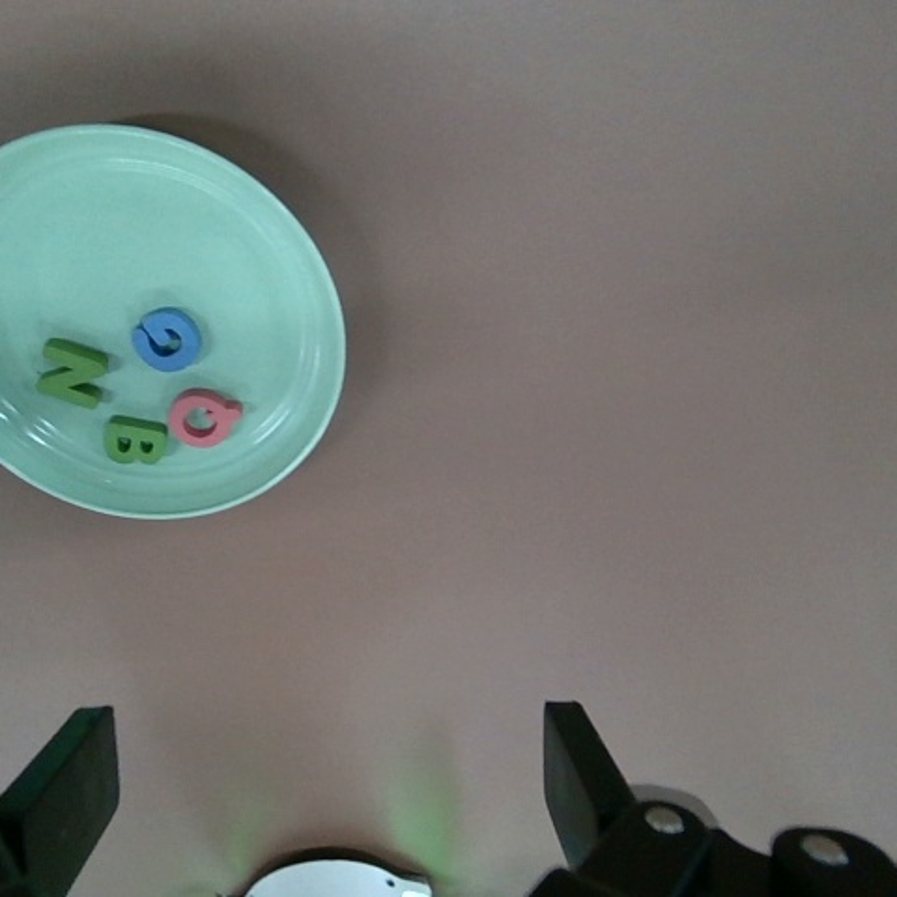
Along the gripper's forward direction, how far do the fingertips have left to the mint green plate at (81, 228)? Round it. 7 in.
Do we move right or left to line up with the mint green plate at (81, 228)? I'd say left.
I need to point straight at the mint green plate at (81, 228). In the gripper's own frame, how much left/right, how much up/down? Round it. You'd move 5 in left and 6 in up.
